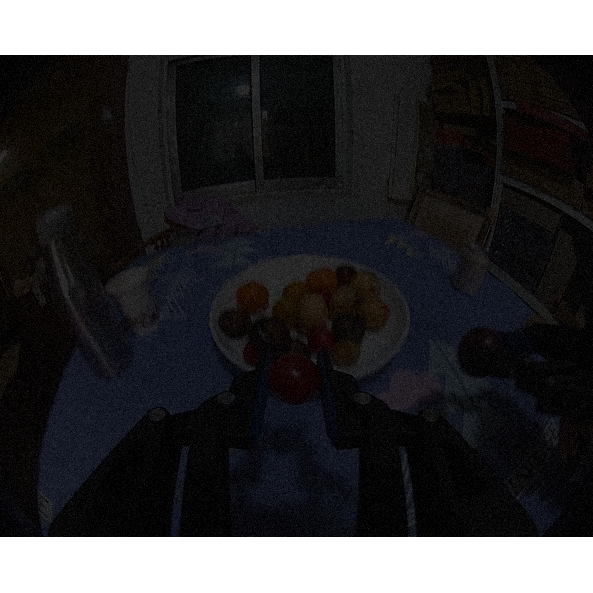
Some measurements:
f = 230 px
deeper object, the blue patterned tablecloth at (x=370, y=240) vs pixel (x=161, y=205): pixel (x=161, y=205)
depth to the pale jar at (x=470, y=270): 32.5 cm
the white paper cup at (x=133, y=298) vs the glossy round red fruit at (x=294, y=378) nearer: the glossy round red fruit
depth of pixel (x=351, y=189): 136.5 cm
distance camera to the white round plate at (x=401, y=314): 26.6 cm
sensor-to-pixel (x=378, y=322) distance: 26.0 cm
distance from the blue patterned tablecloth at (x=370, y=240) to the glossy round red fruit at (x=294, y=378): 52.7 cm
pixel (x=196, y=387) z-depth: 22.2 cm
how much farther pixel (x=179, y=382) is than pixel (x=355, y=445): 15.9 cm
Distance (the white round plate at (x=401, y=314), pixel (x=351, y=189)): 135.7 cm
